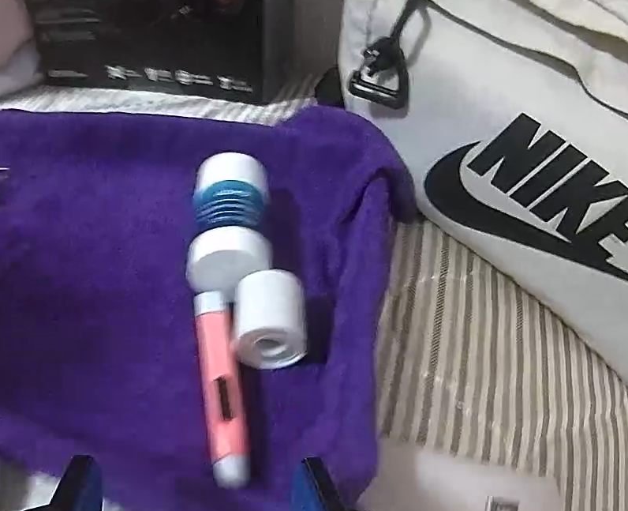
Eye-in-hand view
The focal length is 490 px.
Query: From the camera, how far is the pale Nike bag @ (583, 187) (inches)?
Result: Close to 8.0 inches.
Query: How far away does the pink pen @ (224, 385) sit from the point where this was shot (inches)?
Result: Roughly 6.9 inches from the viewpoint.
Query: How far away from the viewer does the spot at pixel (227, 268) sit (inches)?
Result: Close to 8.1 inches.
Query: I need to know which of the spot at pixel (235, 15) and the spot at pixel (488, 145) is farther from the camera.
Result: The spot at pixel (235, 15), I'd say.
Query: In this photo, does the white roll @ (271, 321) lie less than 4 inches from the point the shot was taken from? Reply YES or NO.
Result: NO
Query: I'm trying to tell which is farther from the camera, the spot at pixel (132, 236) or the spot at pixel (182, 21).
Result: The spot at pixel (182, 21) sits farther back.
